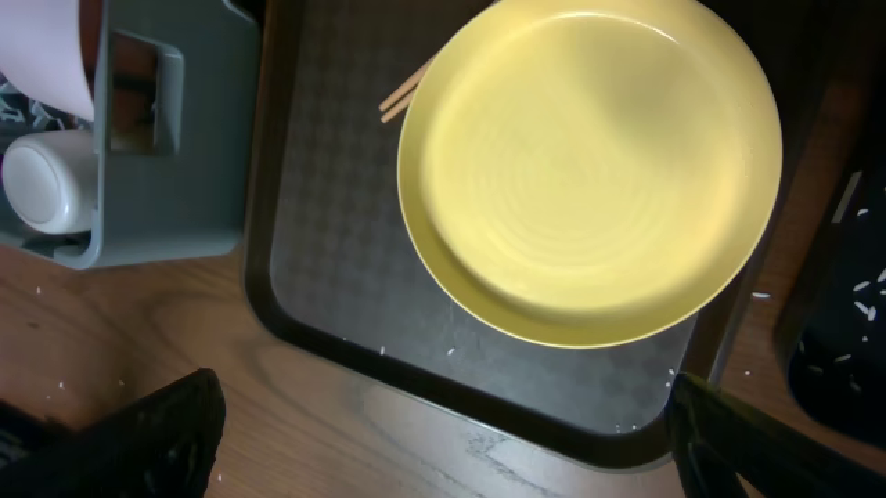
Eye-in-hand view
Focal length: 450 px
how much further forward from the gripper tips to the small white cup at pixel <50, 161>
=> Around 164 mm
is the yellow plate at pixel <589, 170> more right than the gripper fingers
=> Yes
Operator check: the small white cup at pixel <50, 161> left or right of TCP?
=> Left
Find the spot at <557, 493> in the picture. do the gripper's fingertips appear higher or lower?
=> Higher
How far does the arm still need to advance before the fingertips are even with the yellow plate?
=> Around 164 mm
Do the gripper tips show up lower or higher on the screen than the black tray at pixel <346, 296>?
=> Lower
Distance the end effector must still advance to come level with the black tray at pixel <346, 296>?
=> Around 192 mm
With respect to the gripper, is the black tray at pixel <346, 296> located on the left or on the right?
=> Left
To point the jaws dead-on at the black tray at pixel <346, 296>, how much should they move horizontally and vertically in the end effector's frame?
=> Left by 64 mm / down by 86 mm
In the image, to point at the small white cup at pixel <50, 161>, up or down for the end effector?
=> Up
